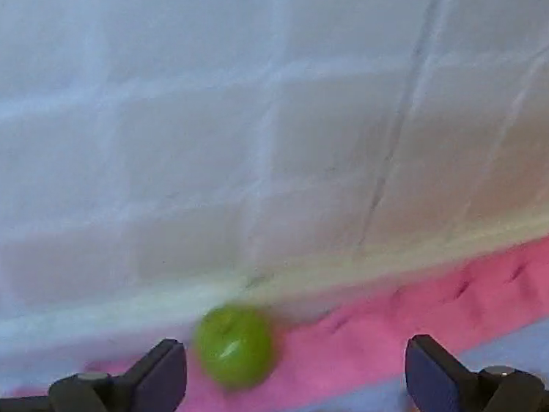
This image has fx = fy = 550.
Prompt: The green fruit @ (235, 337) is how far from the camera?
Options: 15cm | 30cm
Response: 30cm

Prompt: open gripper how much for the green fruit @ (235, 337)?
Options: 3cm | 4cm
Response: 4cm

